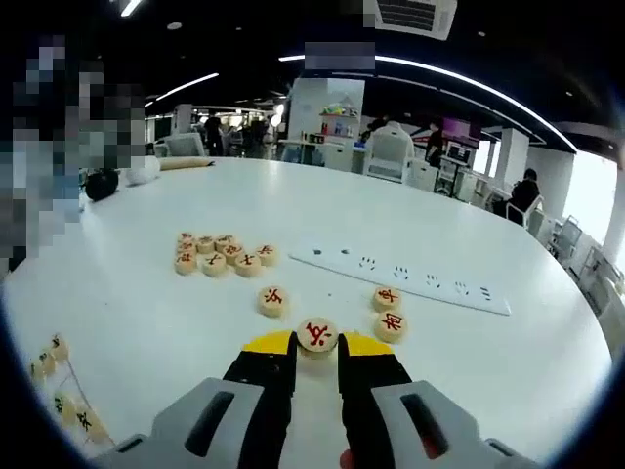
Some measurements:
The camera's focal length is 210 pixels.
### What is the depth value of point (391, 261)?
25.2 cm.

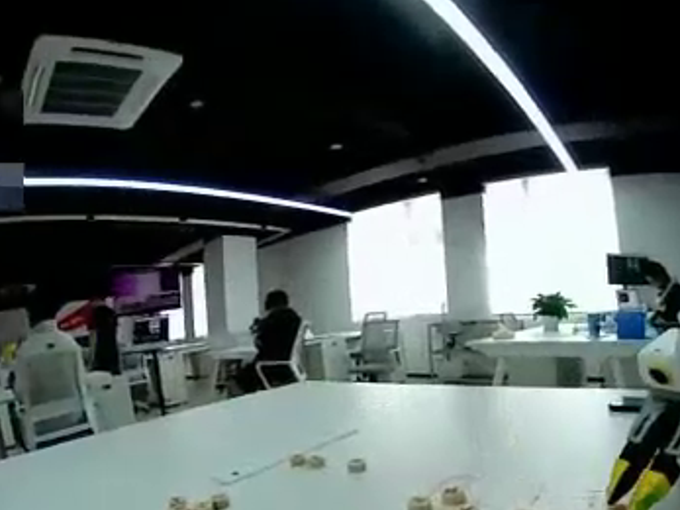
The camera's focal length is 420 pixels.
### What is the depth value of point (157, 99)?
296.6 cm.

